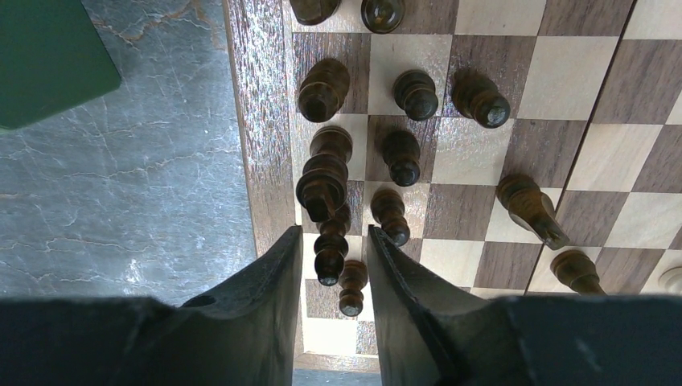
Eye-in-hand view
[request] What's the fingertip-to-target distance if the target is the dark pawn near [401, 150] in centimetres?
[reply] 4.6
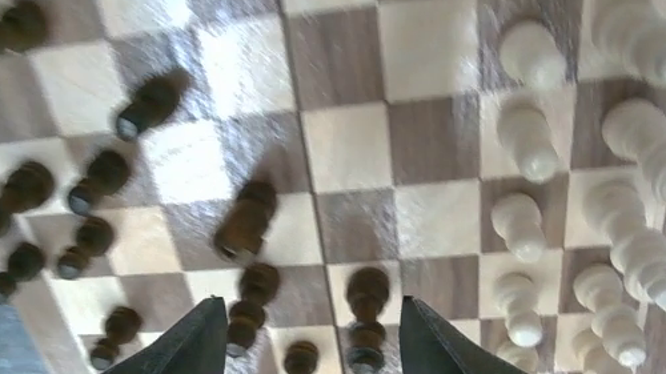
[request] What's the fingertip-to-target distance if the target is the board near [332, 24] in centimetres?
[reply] 9.0
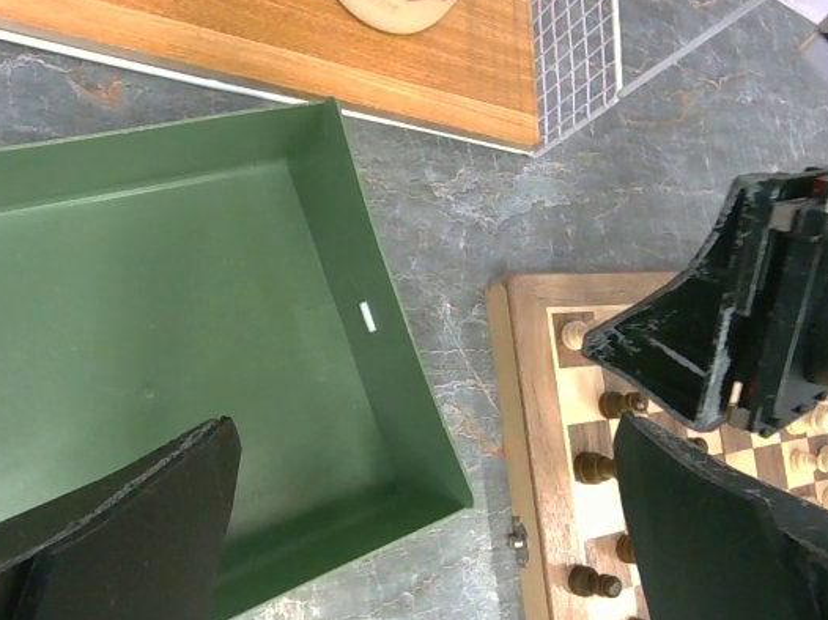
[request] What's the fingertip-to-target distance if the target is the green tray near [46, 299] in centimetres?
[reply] 20.7
